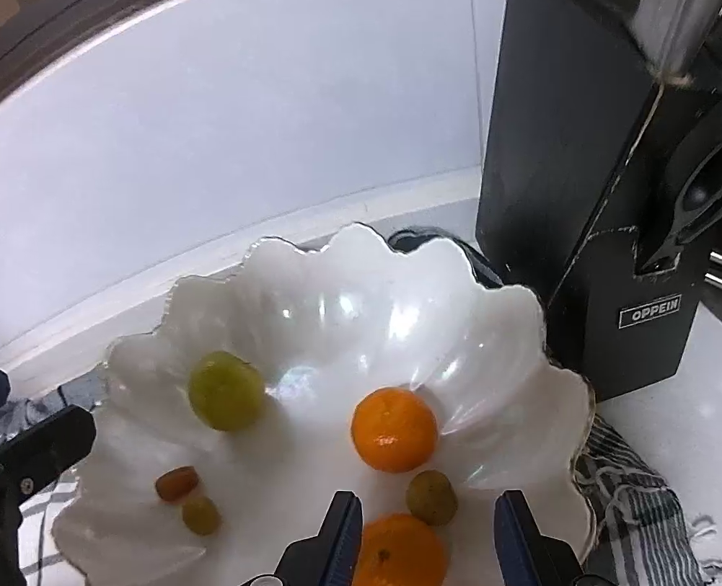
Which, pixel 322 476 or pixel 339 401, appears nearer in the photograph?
pixel 322 476

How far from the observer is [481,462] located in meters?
0.204

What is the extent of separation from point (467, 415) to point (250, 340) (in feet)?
0.494

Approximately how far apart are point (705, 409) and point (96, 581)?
14.40 inches

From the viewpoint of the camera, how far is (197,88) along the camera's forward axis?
260 mm

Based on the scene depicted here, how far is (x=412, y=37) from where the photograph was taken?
10.35 inches

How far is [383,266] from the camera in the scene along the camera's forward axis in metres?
0.278

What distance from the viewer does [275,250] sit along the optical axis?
0.967 feet

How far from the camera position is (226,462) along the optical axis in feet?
0.828

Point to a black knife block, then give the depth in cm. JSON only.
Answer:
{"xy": [579, 175], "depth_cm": 15.5}

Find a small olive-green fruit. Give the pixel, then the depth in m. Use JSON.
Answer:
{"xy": [430, 497], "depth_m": 0.189}

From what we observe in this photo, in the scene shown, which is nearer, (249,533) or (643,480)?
(643,480)

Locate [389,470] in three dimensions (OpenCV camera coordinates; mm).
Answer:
(14, 90, 214)

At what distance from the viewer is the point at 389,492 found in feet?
0.712

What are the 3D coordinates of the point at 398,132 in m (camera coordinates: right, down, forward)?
(0.024, -0.118, 0.311)

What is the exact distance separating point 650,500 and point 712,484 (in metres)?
0.046

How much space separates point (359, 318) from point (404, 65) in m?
0.176

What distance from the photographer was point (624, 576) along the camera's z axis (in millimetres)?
156
